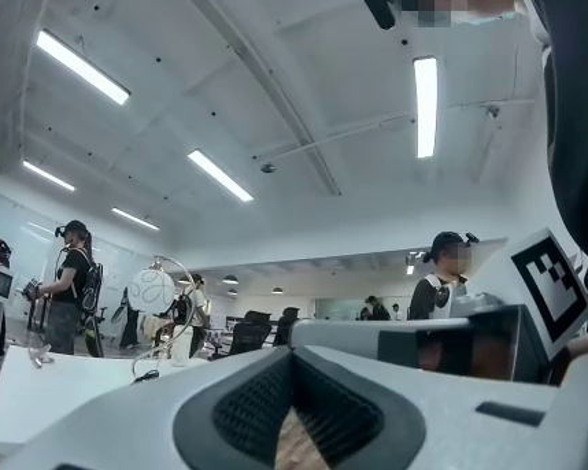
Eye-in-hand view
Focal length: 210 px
**Question:** Depth-wise, which is further back, the surface at column 295, row 287 or the surface at column 228, row 218? Tell me briefly.
**Answer:** Probably the surface at column 295, row 287.

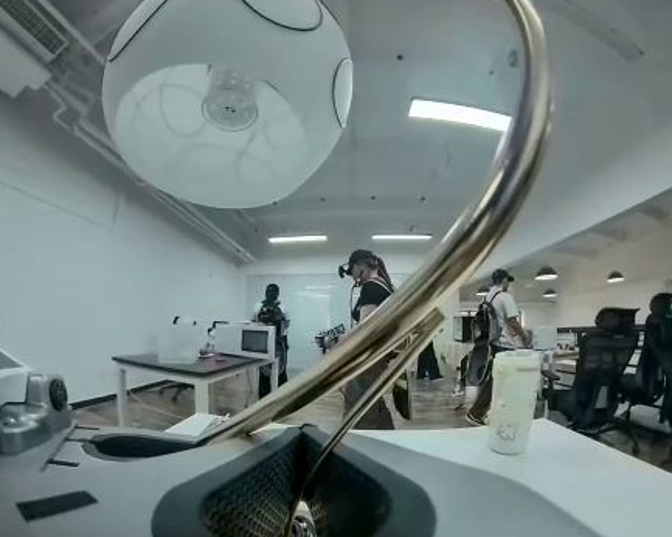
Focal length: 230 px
**Question:** Depth-wise, which is further back, the surface at column 416, row 236 or the surface at column 500, row 365? Tell me briefly.
**Answer:** Probably the surface at column 416, row 236.

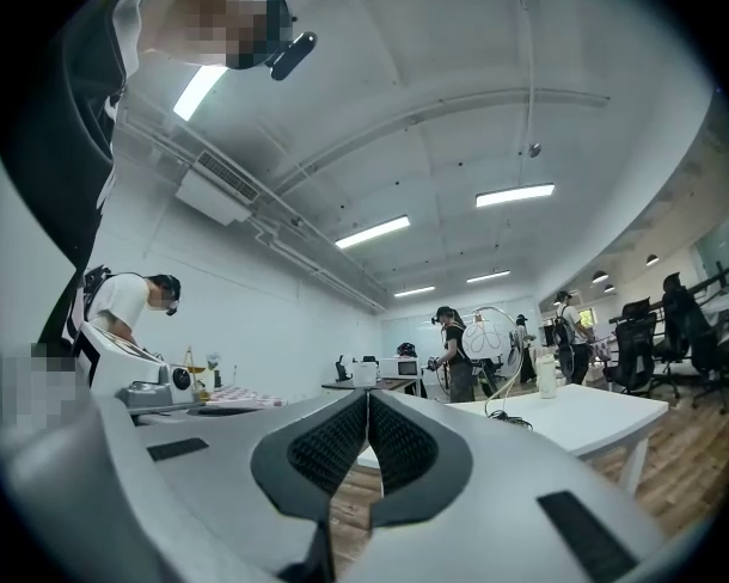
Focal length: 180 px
**Question:** Depth-wise, which is further back, the surface at column 208, row 263 or the surface at column 304, row 262? Tell me briefly.
**Answer:** Probably the surface at column 304, row 262.

